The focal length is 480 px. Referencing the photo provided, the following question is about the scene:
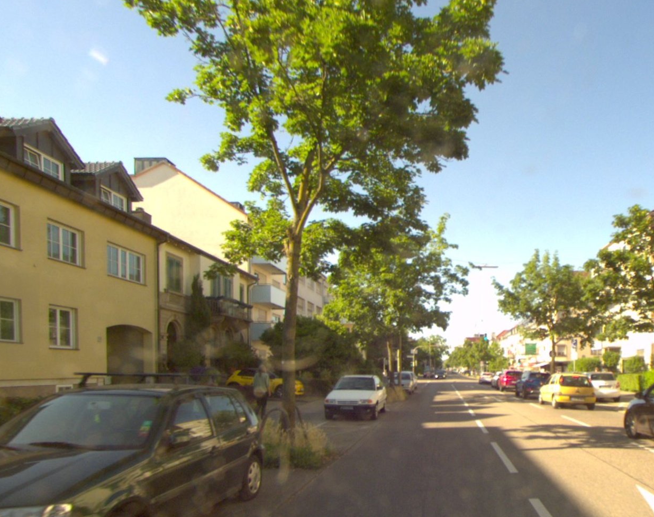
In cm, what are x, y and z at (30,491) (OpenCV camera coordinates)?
(-193, 157, 348)

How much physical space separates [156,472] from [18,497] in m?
0.86

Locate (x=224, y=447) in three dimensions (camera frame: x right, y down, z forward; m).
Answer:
(-1.06, 1.98, 5.16)

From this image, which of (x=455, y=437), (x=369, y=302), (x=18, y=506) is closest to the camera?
(x=18, y=506)

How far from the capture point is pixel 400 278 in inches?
924

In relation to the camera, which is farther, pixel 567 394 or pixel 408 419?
pixel 567 394

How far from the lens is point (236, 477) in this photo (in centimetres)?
530

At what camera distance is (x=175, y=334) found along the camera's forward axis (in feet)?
89.8

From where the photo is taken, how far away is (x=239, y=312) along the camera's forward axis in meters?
32.9

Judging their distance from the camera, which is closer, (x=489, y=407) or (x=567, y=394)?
(x=567, y=394)

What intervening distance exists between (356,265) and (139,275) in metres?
15.6

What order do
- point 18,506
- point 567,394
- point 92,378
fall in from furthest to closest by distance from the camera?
point 92,378, point 567,394, point 18,506

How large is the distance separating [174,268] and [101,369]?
7485mm

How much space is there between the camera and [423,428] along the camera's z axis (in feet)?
41.0

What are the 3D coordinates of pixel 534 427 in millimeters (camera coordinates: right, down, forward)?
(5594, 4412, 11671)

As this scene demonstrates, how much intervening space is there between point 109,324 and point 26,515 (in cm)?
1991

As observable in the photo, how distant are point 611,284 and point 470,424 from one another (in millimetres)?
9004

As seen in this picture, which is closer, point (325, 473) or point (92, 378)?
point (325, 473)

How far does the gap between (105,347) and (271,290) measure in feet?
52.0

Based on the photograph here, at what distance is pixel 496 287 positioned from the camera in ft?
108

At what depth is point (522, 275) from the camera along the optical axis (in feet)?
103

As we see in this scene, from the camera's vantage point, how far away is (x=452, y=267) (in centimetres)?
2507

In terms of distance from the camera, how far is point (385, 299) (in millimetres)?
23615
